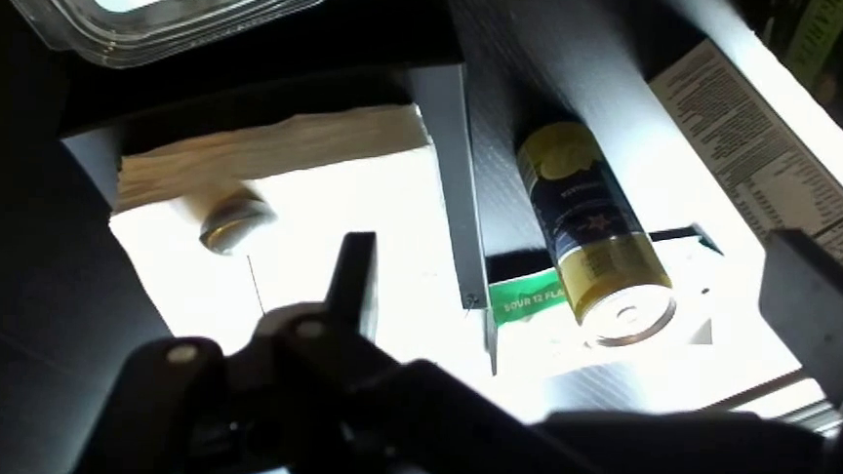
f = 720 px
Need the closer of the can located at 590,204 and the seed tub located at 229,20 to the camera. the seed tub
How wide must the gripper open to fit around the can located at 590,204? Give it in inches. 2.1 inches
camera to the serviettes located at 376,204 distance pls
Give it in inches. 14.6 inches
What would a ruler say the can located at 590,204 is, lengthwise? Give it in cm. 14.6 centimetres
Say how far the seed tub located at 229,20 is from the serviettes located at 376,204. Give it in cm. 11.6 centimetres
